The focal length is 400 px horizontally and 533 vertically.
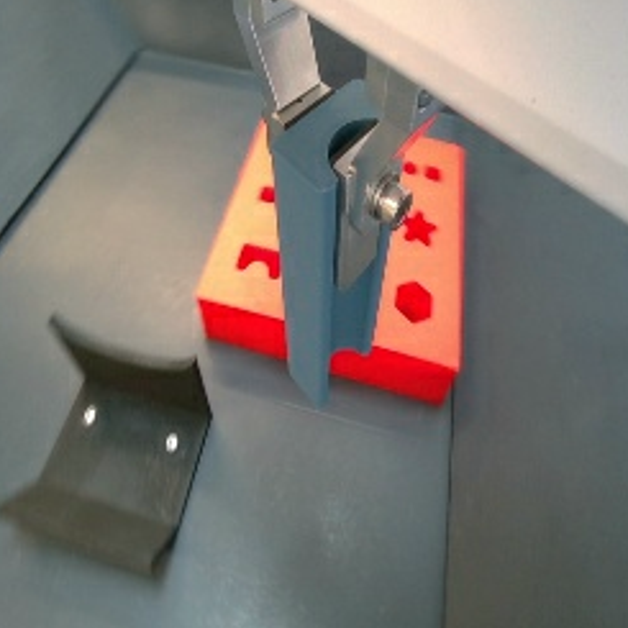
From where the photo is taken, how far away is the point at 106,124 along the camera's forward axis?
530mm

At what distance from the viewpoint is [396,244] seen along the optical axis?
38.5 cm

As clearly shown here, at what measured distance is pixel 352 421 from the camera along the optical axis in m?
0.356

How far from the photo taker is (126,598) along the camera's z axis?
28.6 cm

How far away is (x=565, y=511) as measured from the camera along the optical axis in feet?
0.842

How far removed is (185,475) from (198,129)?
35.8 cm

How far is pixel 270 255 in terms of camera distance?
0.377 metres

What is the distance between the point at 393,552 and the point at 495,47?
0.981ft

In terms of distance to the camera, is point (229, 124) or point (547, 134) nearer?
point (547, 134)

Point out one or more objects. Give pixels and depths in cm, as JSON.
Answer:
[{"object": "arch", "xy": [308, 260], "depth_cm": 14.1}]

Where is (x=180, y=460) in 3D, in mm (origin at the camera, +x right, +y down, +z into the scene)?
(-110, 91, 327)

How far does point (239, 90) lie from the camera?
57.6 cm

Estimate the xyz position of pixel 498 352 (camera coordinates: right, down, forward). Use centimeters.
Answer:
(15.9, 2.5, 34.6)

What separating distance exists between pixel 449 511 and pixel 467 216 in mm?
253

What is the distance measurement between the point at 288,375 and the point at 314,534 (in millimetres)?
109

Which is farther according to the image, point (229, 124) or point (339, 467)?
point (229, 124)

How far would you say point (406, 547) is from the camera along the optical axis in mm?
311

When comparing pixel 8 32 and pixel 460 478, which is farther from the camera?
pixel 8 32
